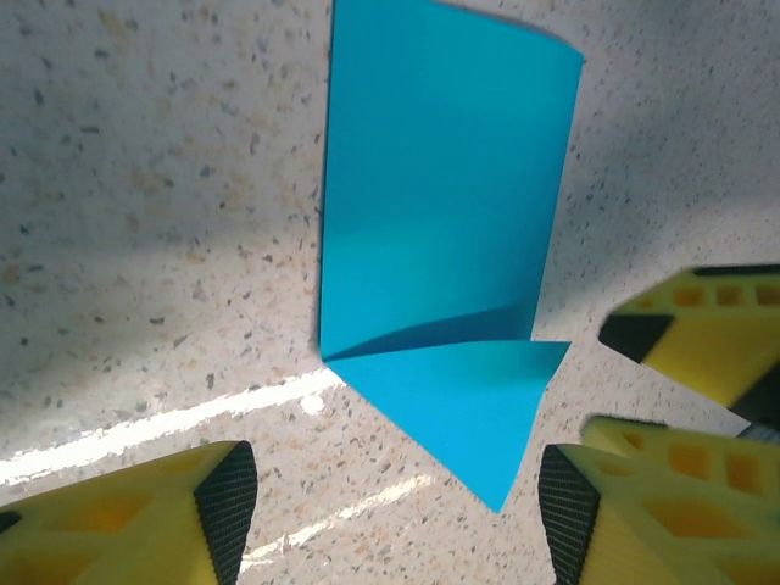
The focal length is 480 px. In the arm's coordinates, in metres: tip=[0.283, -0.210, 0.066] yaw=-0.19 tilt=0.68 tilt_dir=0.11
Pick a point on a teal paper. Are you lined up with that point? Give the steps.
Teal paper: at (451, 109)
Where the gripper would land if it went straight down: (278, 368)
Error right in the picture ≈ 0.062 m
Error up in the picture ≈ 0.072 m
Picture right, in the arm's axes = (cos(yaw), sin(yaw)) = (cos(-0.19), sin(-0.19)) = (0.982, -0.189)
Picture up, in the arm's axes = (-sin(yaw), cos(yaw)) = (0.189, 0.982)
Move = error right × picture right + error up × picture up = 0.062 × (0.982, -0.189) + 0.072 × (0.189, 0.982) = (0.074, 0.059) m
Target = tip + move = (0.283, -0.210) + (0.074, 0.059) = (0.357, -0.151) m
Distance to move = √(0.074² + 0.059²) = 0.095 m
Lined up (within 0.02 m)? 0.095 ≥ 0.02, so no
